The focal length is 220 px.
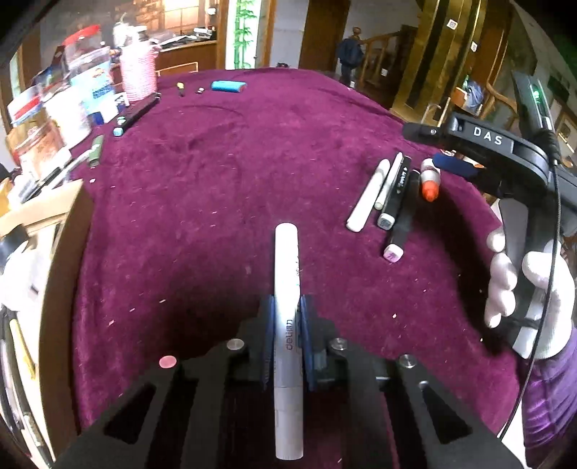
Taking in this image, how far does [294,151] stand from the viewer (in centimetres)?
23.4

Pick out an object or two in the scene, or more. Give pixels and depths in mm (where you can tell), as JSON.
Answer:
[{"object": "maroon table", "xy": [224, 188], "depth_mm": 186}, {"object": "cardboard box", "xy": [61, 231]}, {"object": "white pen", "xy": [287, 285], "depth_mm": 126}]

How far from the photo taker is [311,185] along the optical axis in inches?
7.93

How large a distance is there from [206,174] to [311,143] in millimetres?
133

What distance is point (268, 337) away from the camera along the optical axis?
0.081m

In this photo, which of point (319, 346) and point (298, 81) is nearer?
point (319, 346)

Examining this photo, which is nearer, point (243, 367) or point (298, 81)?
point (243, 367)

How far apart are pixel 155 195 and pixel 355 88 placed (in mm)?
3397

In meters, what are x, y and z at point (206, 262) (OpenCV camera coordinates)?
(-0.054, 0.013, 0.142)

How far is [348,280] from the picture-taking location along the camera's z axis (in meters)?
0.147

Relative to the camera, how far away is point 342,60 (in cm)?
225.8

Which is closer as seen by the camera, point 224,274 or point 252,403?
point 252,403

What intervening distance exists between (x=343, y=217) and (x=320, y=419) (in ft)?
0.494

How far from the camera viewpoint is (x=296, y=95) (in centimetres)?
37.3

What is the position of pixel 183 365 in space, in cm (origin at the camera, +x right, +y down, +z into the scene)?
(-3.7, 4.4, 6.4)

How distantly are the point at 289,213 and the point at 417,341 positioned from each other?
0.455ft

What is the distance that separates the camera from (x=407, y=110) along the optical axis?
1611mm

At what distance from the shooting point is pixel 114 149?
0.708 feet
